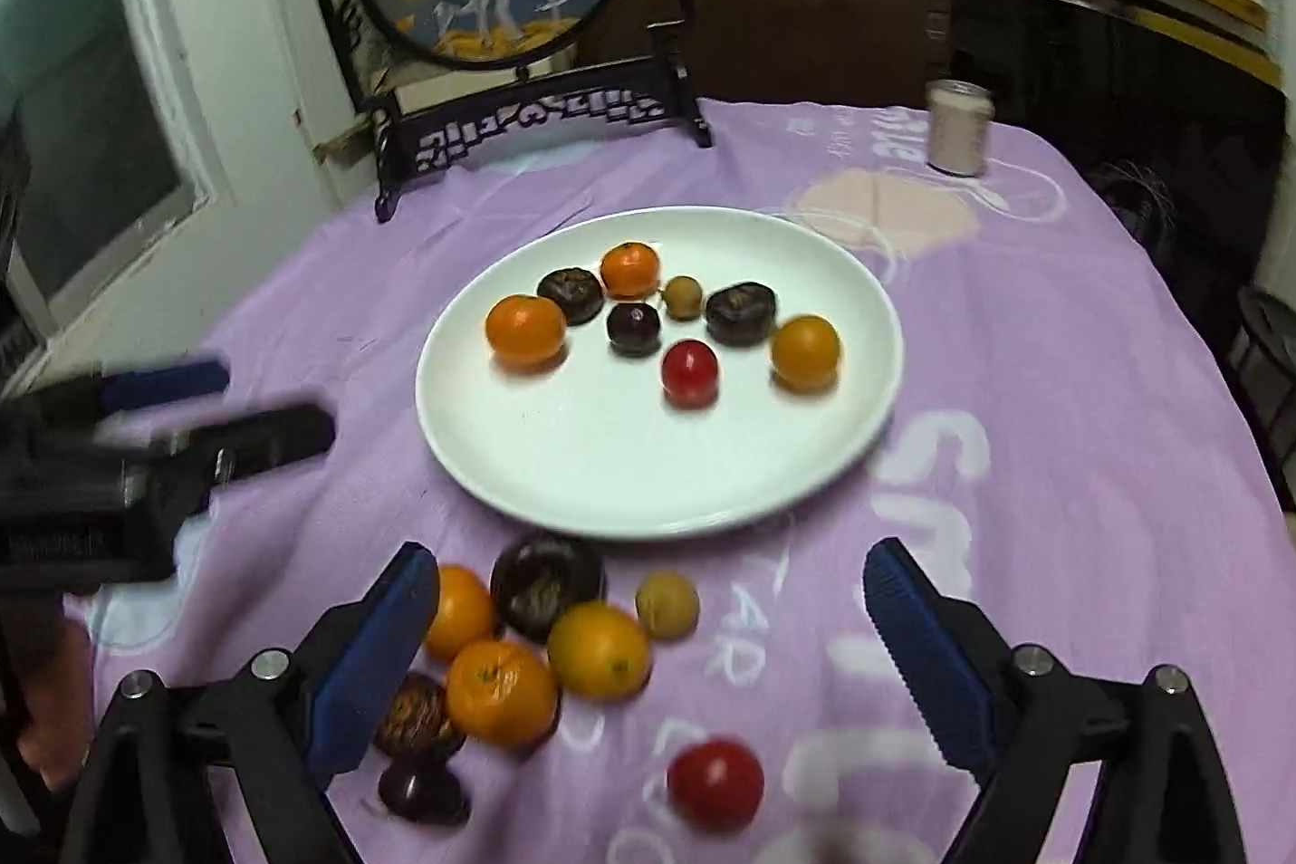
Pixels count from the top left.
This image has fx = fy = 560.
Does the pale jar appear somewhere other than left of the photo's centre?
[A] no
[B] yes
B
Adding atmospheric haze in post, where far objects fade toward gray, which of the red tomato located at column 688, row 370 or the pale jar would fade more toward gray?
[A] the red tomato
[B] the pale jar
B
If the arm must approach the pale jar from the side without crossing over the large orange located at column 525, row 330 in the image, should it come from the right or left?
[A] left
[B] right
B
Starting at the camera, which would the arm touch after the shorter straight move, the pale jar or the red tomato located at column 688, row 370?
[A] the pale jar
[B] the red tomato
B
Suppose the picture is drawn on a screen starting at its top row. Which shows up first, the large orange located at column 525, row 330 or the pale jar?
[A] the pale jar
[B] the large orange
A
